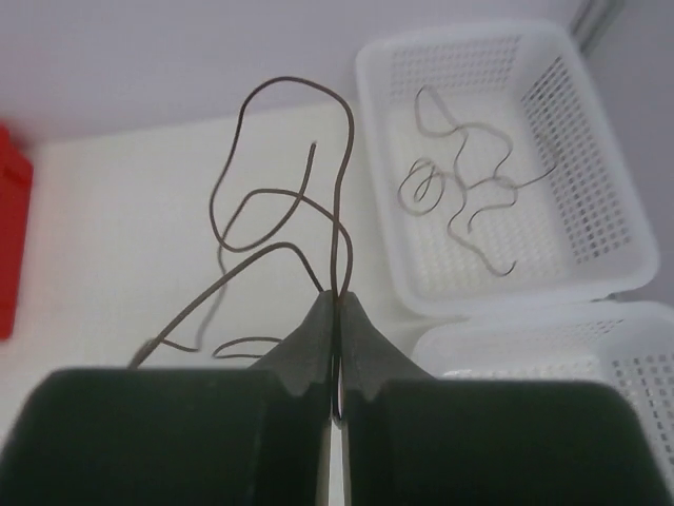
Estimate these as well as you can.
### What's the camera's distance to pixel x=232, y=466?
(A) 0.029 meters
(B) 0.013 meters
(A) 0.029 meters

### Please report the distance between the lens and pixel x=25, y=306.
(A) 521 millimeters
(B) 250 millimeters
(A) 521 millimeters

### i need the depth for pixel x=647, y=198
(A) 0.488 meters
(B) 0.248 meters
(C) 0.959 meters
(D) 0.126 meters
(A) 0.488 meters

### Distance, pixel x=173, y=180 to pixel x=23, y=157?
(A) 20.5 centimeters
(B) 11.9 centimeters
(A) 20.5 centimeters

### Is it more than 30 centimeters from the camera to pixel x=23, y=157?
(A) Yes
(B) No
(A) Yes

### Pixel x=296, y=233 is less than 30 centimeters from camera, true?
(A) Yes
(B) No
(B) No

